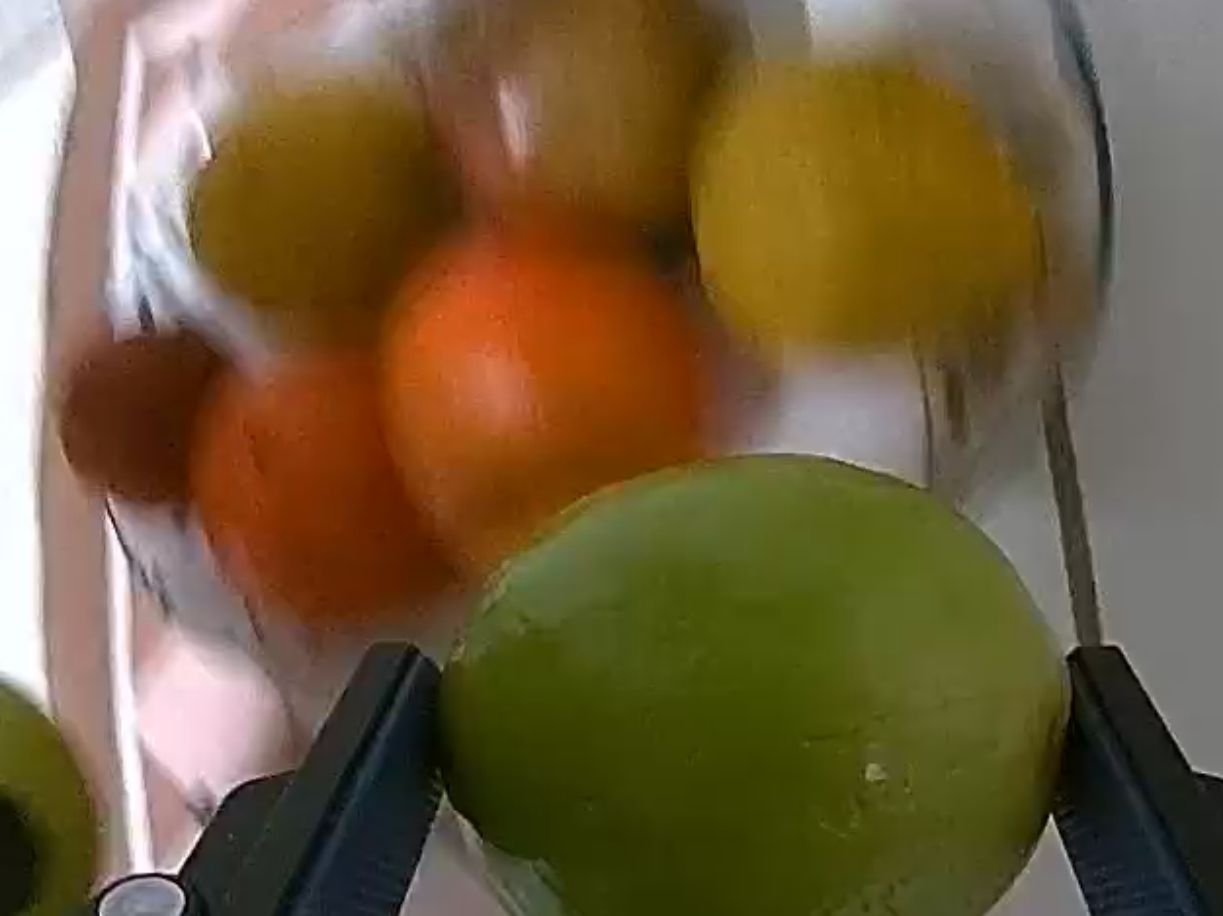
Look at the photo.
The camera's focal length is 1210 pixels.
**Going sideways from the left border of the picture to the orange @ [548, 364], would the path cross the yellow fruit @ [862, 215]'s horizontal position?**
No.

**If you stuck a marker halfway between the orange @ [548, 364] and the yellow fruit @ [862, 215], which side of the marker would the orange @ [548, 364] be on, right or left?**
Left.

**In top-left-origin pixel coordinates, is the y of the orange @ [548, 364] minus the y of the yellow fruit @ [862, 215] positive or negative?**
Positive.

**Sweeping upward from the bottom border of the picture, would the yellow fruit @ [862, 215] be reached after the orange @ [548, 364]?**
Yes.

